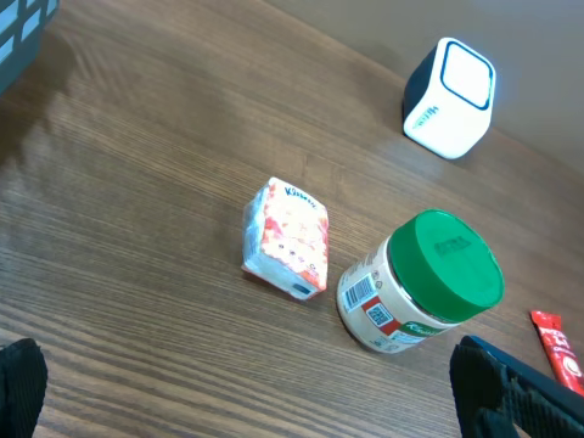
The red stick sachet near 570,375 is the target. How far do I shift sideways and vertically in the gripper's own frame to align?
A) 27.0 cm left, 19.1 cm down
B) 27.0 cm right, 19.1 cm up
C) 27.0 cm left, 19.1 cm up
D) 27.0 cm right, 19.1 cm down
D)

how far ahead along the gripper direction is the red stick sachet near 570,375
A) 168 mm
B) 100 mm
A)

